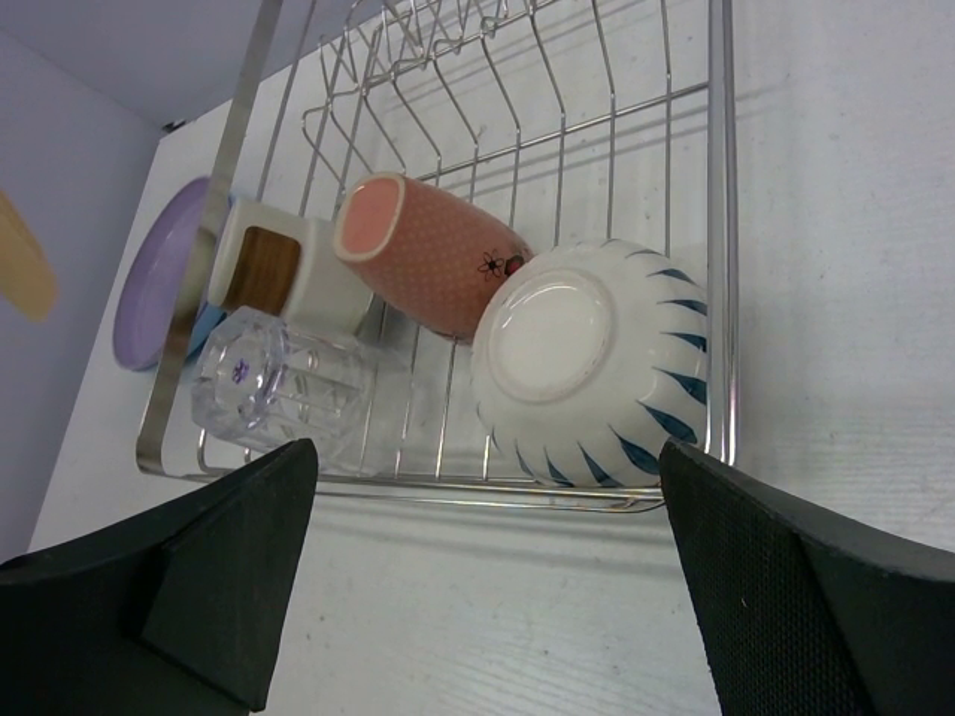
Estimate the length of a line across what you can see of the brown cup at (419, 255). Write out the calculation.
Real size ≈ 5.6 cm
Edge pixels: (389, 302), (456, 199)
Apparent size = √((456 - 389)² + (302 - 199)²) = 123 px
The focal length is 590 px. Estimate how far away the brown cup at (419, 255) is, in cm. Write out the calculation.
Distance = focal length × real size / apparent size = 590 × 5.6 / 123 = 26.9 cm
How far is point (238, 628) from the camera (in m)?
0.103
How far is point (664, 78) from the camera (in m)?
0.328
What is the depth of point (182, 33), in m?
0.643
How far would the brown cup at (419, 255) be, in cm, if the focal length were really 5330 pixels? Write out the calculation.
Distance = focal length × real size / apparent size = 5330 × 5.6 / 123 = 242.7 cm
